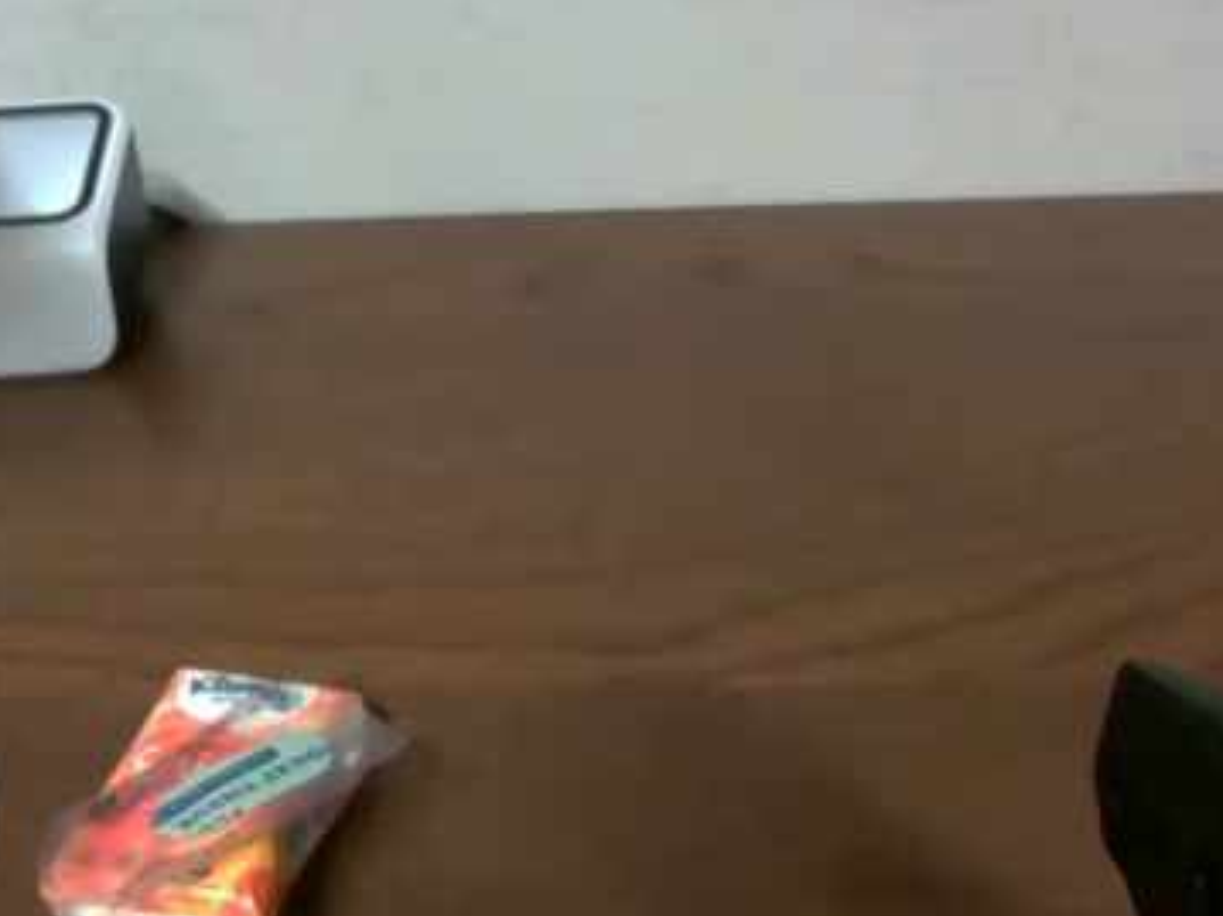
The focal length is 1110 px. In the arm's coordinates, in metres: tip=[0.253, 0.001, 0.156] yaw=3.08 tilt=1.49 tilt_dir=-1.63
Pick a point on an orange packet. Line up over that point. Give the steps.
Orange packet: pixel (172, 859)
Going straight down, the gripper lands: below the image
Gap right in the image ≈ -0.079 m
Gap up in the image ≈ 0.087 m
Image right, in the arm's axes = (cos(yaw), sin(yaw)) = (cos(3.08), sin(3.08)) = (-0.998, 0.062)
Image up, in the arm's axes = (-sin(yaw), cos(yaw)) = (-0.062, -0.998)
Move = gap right × image right + gap up × image up = -0.079 × (-0.998, 0.062) + 0.087 × (-0.062, -0.998) = (0.073, -0.092) m
Goal = tip + move = (0.253, 0.001) + (0.073, -0.092) = (0.326, -0.091) m
Length of the move = √(0.073² + (-0.092)²) = 0.117 m
Lined up before the move (within 0.02 m)? 0.117 ≥ 0.02, so no
